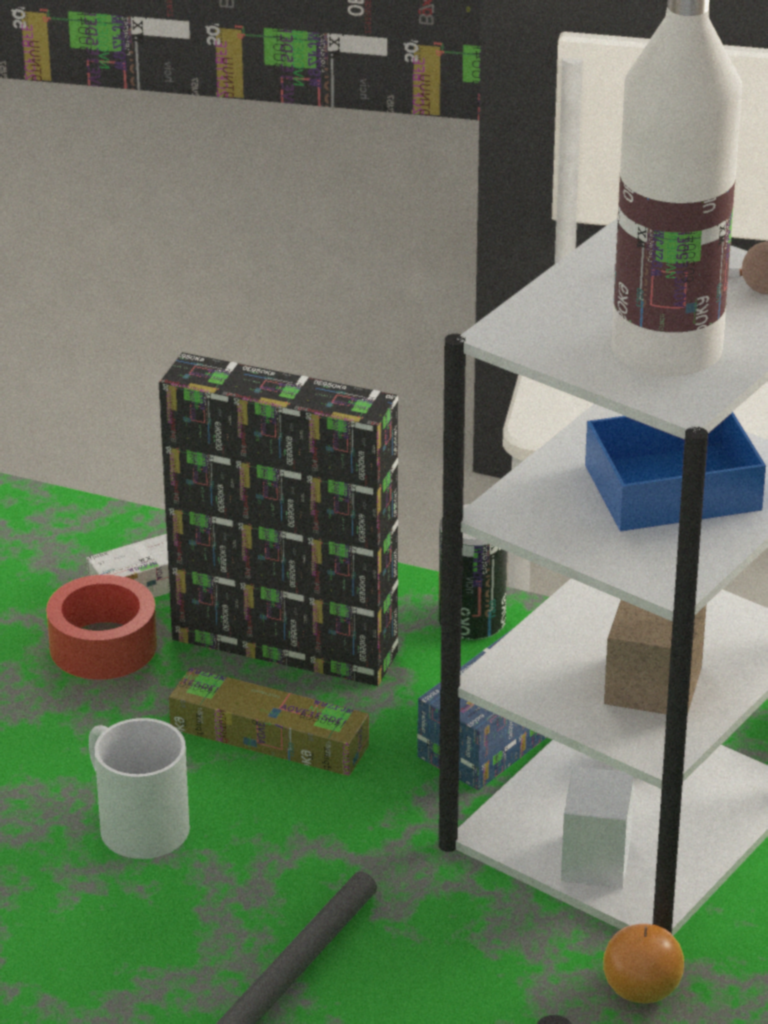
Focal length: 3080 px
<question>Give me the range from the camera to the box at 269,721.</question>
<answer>9.3ft</answer>
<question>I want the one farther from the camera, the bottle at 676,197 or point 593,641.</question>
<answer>point 593,641</answer>
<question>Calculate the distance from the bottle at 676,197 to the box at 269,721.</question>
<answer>2.5ft</answer>
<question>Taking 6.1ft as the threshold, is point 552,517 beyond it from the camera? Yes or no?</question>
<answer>yes</answer>
